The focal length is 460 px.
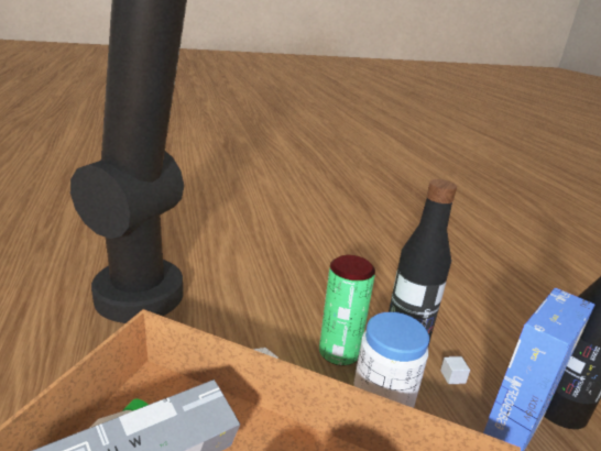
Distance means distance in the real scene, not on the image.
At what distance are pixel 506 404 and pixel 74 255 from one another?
65.3 cm

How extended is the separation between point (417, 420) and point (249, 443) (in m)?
0.168

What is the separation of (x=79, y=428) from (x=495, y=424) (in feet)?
1.368

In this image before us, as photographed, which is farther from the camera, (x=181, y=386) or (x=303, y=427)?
(x=181, y=386)

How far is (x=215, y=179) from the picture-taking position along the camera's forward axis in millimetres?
1083

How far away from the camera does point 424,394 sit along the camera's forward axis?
540 millimetres

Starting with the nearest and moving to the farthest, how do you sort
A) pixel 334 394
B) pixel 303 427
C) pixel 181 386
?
pixel 334 394
pixel 303 427
pixel 181 386

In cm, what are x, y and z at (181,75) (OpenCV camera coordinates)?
(-59.6, -74.9, 227.6)

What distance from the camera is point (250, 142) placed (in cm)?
137.1

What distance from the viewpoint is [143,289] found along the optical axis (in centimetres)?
61.4

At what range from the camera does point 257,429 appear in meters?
0.474

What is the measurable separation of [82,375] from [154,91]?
29.8 centimetres

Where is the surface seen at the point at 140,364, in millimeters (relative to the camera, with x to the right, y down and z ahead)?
(-187, 163, 533)

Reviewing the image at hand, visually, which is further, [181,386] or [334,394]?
[181,386]

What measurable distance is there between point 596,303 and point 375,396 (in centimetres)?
24.1

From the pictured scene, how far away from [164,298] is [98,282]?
3.86 inches

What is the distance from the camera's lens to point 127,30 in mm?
448

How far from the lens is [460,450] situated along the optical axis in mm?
418

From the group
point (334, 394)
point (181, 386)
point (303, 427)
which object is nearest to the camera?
point (334, 394)

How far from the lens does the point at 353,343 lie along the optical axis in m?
0.553

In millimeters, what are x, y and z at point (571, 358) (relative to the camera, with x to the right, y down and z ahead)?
(286, 140, 485)

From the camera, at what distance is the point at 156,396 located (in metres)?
0.500
